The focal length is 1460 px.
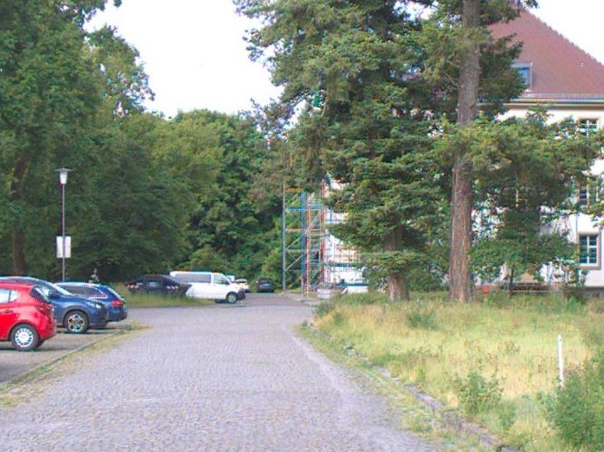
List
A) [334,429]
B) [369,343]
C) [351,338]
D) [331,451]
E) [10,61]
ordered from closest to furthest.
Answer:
[331,451], [334,429], [369,343], [351,338], [10,61]

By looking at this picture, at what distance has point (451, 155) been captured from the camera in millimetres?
52444

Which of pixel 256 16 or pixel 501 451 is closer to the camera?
pixel 501 451

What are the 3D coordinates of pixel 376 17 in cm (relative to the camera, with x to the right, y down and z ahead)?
(284, -760, 5617)

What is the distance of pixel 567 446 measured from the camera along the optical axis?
39.7 ft

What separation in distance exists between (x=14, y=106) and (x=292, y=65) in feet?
49.4

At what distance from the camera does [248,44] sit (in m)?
60.8

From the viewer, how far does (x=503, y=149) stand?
49.8 metres

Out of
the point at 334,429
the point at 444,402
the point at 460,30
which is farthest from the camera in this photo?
the point at 460,30

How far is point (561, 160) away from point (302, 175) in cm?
1079

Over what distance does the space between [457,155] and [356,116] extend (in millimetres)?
4555

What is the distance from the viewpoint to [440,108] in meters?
59.2

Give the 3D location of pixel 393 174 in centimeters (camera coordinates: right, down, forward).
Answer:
(342, -185, 5493)

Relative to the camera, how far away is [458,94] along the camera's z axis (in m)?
55.3

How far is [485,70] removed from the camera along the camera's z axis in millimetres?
56700

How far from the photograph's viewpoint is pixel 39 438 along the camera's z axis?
14989mm

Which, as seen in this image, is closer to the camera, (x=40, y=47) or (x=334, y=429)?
(x=334, y=429)

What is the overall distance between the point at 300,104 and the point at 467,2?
35.6 ft

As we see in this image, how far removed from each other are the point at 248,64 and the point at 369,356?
33650mm

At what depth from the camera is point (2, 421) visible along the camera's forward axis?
56.5ft

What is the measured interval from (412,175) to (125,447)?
139 feet

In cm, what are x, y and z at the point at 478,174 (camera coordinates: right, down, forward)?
(635, -175, 5254)
